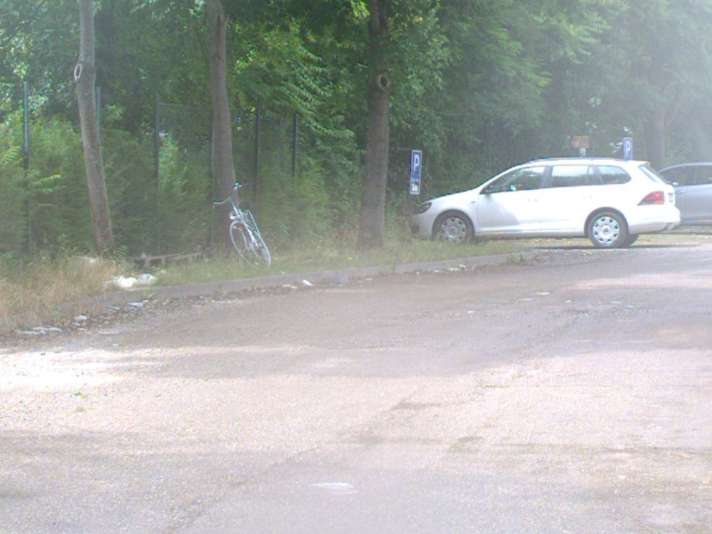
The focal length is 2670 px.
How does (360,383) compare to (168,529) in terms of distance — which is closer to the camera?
(168,529)

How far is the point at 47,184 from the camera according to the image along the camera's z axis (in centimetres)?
2654

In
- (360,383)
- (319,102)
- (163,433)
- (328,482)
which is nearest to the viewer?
(328,482)

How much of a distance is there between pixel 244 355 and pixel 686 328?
165 inches

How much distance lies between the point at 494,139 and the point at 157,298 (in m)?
26.2

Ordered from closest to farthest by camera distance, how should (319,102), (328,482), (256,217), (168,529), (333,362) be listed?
(168,529) → (328,482) → (333,362) → (256,217) → (319,102)

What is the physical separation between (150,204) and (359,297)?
5121 millimetres

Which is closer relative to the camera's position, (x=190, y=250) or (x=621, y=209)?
(x=190, y=250)

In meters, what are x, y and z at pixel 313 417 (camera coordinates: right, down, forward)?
(-0.25, 0.90, 16.04)

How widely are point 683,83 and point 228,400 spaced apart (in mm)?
40156

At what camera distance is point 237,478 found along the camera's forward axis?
13.1 metres

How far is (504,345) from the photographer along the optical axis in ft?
68.3

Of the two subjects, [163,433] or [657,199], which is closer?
[163,433]

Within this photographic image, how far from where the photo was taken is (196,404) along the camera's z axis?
1653 cm

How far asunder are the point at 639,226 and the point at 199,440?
2969 centimetres

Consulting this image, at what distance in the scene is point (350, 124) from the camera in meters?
42.8

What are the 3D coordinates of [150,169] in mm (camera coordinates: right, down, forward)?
(-2381, -1126, 31063)

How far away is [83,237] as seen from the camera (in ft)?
92.4

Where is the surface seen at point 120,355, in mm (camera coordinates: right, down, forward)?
(-1761, 661, 20042)

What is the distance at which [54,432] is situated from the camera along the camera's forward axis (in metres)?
15.0

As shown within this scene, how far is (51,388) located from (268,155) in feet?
67.5

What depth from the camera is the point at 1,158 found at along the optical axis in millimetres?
25489

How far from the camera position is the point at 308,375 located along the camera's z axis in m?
18.7
